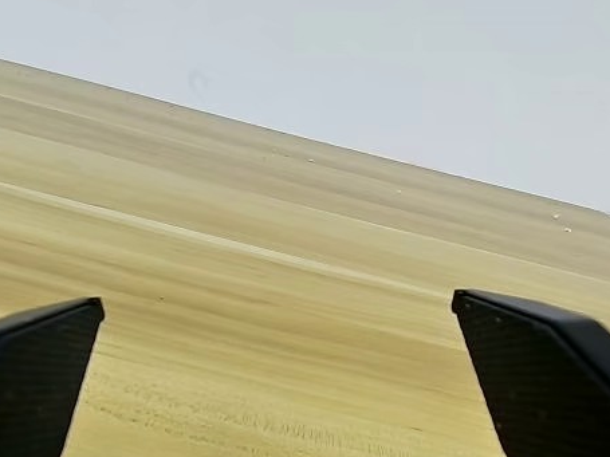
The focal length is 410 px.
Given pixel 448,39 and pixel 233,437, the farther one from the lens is pixel 448,39.
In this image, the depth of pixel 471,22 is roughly 51.4 cm.
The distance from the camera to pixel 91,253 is 22.8 cm.
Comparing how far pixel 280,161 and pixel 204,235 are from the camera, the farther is pixel 280,161.
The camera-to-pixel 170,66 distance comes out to 56.0 cm.
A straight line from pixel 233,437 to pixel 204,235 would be 15.6 cm long.
